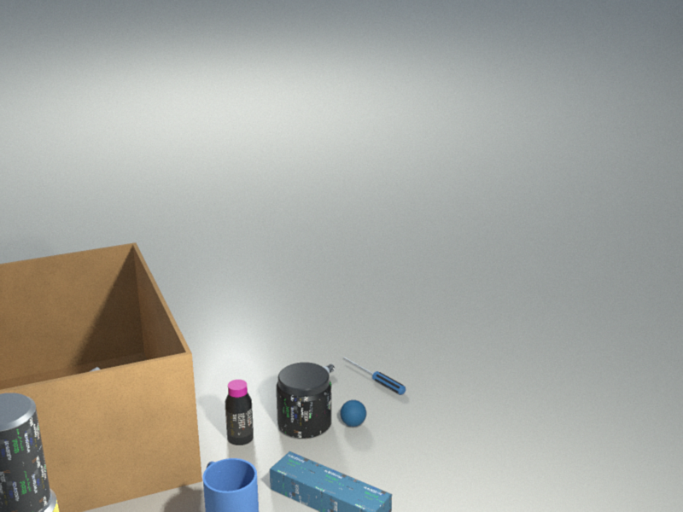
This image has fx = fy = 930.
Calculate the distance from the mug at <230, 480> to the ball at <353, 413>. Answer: 0.27 metres.
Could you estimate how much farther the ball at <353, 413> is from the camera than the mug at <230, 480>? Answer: 0.20 metres.
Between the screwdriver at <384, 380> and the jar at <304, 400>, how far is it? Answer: 0.21 metres.
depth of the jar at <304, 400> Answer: 1.43 metres.
